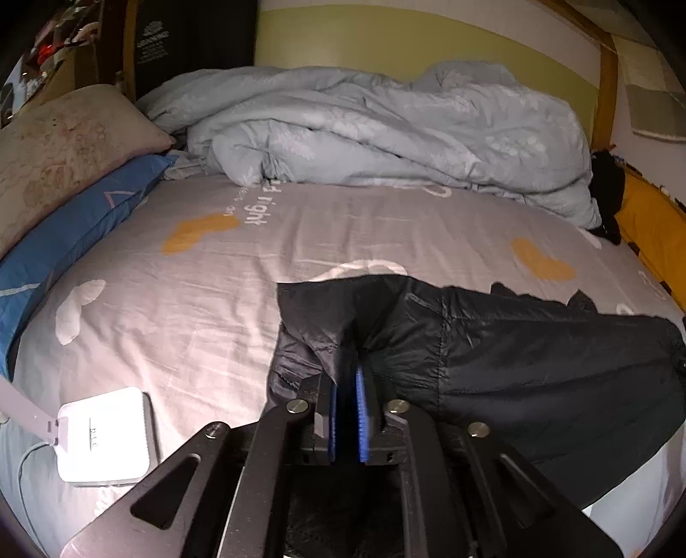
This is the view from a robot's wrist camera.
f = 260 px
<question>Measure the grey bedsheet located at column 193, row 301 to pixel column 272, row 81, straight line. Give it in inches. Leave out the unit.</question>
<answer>21.7</answer>
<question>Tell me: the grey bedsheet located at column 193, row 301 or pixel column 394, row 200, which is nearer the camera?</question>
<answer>grey bedsheet located at column 193, row 301</answer>
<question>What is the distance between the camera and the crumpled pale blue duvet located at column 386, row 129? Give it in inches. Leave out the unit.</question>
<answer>17.6</answer>
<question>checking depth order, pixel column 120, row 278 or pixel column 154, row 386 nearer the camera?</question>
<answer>pixel column 154, row 386</answer>
